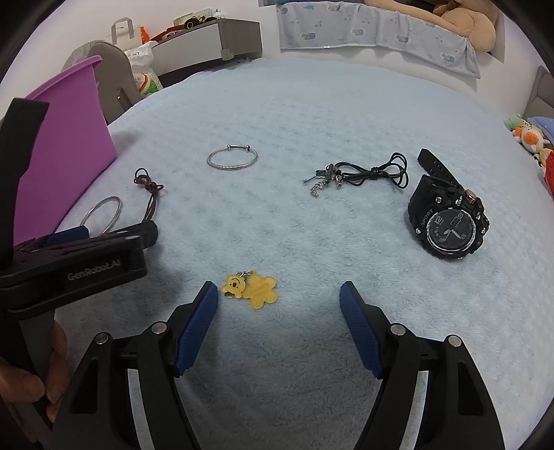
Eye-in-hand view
So how far away from us is point (x=385, y=134) in this picture? Don't use digits.
Two hundred twenty-nine millimetres.
So how far away from us is point (x=354, y=399) in this picture? Don't use digits.
Seventy-seven millimetres.
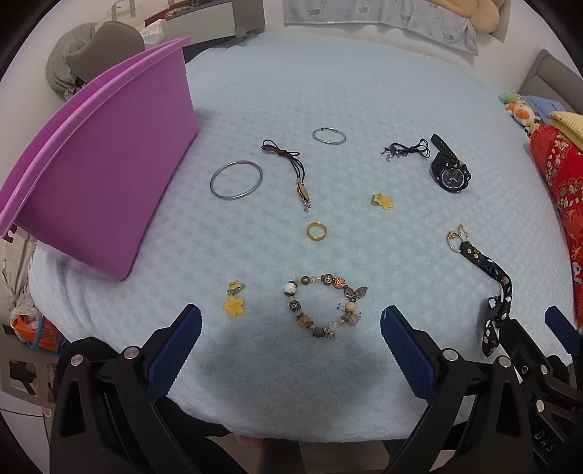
So how far away from us is point (x=415, y=290) in this picture? Don't use digits.
Two hundred twelve millimetres.
So how far away from us is point (x=288, y=426) in this picture? Don't use digits.
One hundred fifty-seven millimetres.
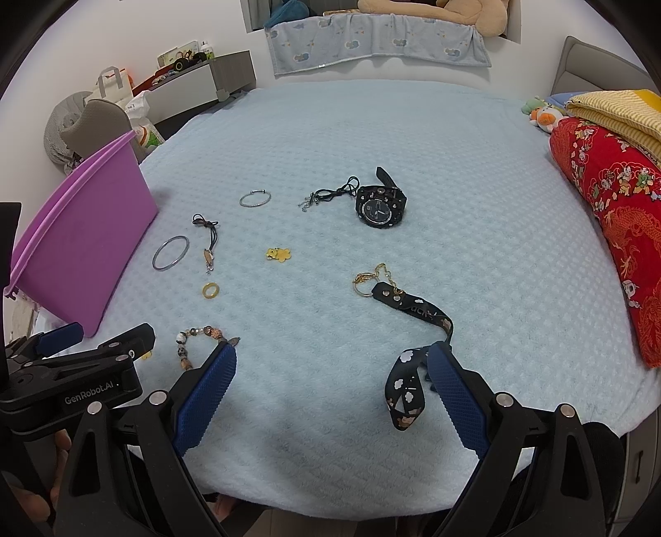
So how far away from us is point (x=413, y=151) in this picture? Don't use digits.
Four hundred forty-nine millimetres.
So how far away from us is point (x=213, y=117) in this picture? Don't use digits.
Seven hundred ninety-four millimetres.
